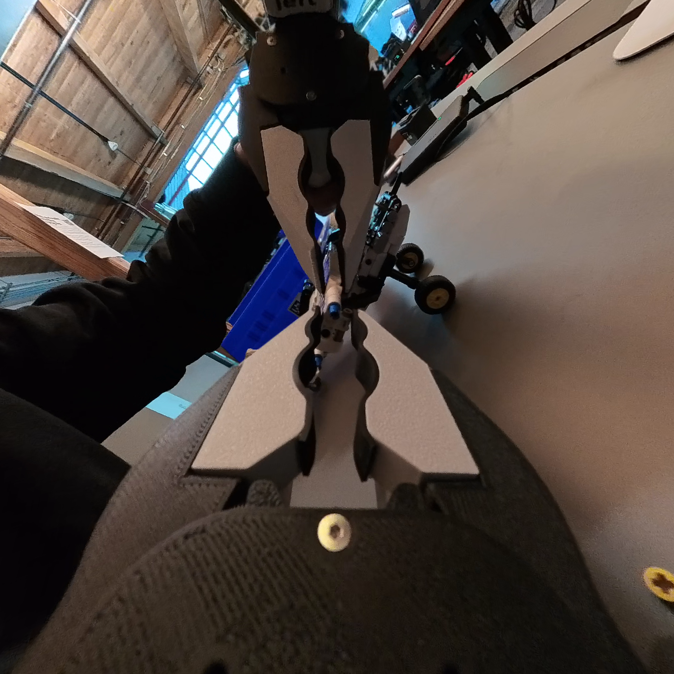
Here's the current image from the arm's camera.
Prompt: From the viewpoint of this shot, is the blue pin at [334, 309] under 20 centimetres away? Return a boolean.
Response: True

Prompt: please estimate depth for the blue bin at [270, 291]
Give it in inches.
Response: 19.1 inches

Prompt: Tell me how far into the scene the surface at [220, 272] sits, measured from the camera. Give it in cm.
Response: 32.0 centimetres

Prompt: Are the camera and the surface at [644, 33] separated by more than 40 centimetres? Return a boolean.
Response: False

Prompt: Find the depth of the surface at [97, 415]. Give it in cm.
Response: 31.4 centimetres

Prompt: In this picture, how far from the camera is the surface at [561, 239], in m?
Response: 0.179 metres

